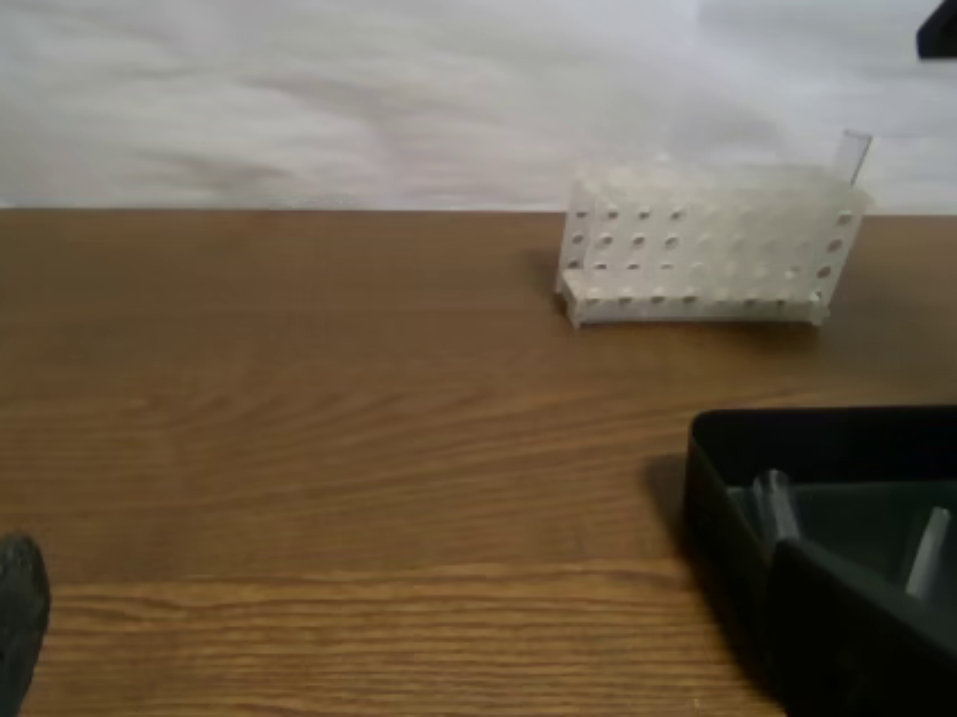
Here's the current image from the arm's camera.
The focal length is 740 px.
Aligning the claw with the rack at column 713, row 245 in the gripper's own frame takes 177 mm right and 97 mm down.
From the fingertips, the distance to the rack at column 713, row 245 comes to 428 mm.
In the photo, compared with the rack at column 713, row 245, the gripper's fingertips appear lower.
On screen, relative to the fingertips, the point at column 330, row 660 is lower.
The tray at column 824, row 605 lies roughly 50 mm from the fingertips.
